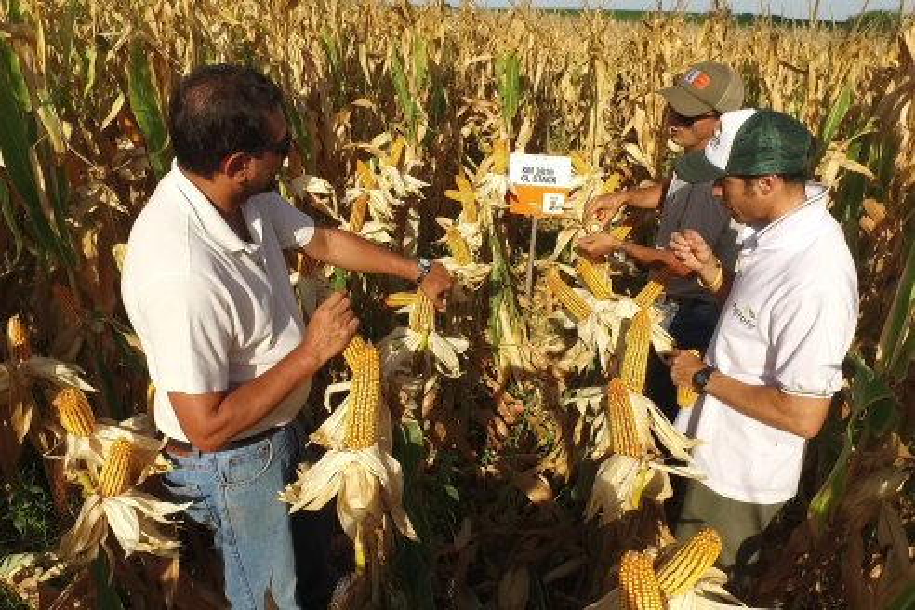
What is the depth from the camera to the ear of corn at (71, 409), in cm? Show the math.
Edge pixels: (64, 387), (84, 437)
Real size parallel to the image plane ≈ 15.9 cm
Apparent size = sqrt((84 - 64)^2 + (437 - 387)^2) = 54 px
Focal length ≈ 690 px
Depth = focal length * real size / apparent size = 690 * 15.9 / 54 = 203.2 cm
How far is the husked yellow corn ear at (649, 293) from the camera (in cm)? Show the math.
Edge pixels: (660, 281), (638, 306)
Real size parallel to the image plane ≈ 13.3 cm
Apparent size = sqrt((660 - 638)^2 + (306 - 281)^2) = 33 px
Depth = focal length * real size / apparent size = 690 * 13.3 / 33 = 278.1 cm
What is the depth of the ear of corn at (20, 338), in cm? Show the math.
Edge pixels: (14, 314), (21, 361)
Real size parallel to the image plane ≈ 15.5 cm
Apparent size = sqrt((21 - 14)^2 + (361 - 314)^2) = 48 px
Depth = focal length * real size / apparent size = 690 * 15.5 / 48 = 222.8 cm
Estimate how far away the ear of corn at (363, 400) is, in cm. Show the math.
Edge pixels: (362, 339), (361, 449)
Real size parallel to the image plane ≈ 30.8 cm
Apparent size = sqrt((362 - 361)^2 + (449 - 339)^2) = 110 px
Depth = focal length * real size / apparent size = 690 * 30.8 / 110 = 193.2 cm
